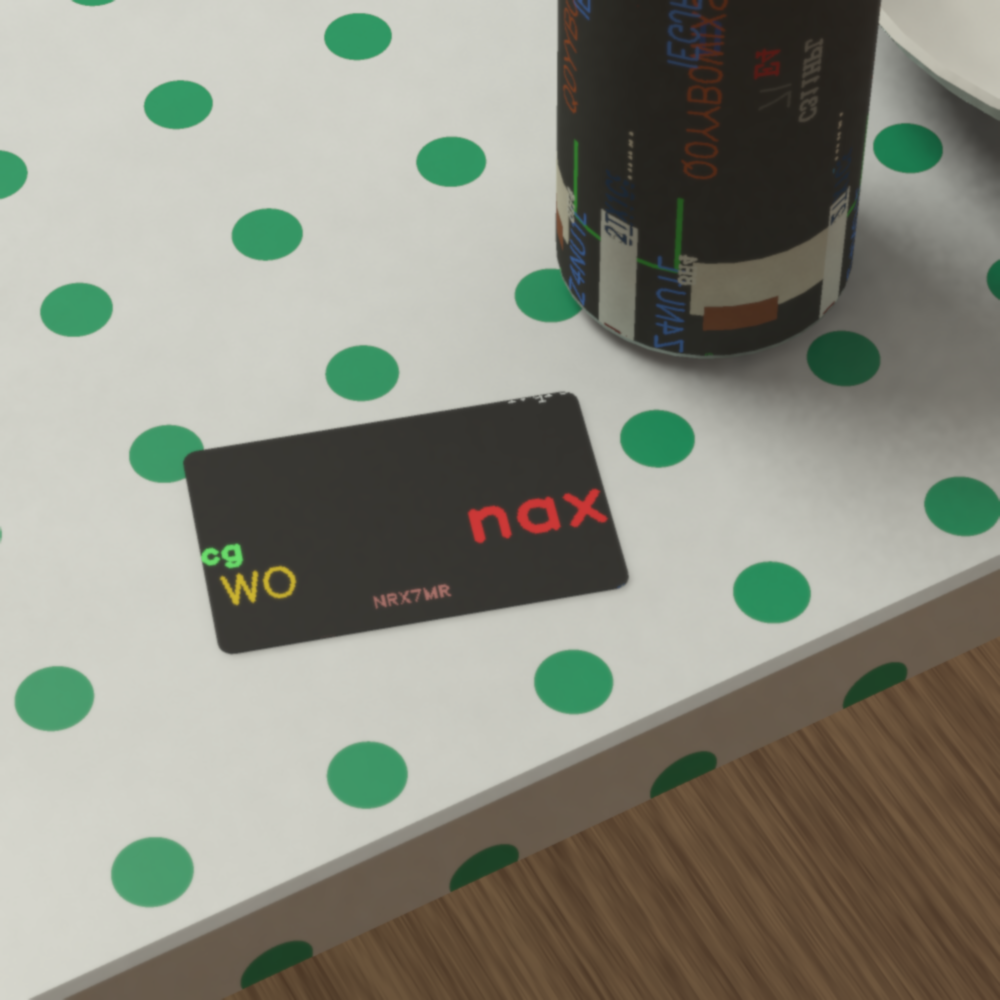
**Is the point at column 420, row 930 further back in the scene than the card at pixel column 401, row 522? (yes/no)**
Yes.

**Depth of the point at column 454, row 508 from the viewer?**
714 mm.

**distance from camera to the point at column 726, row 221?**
701 mm.

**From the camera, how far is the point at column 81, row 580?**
704 mm.

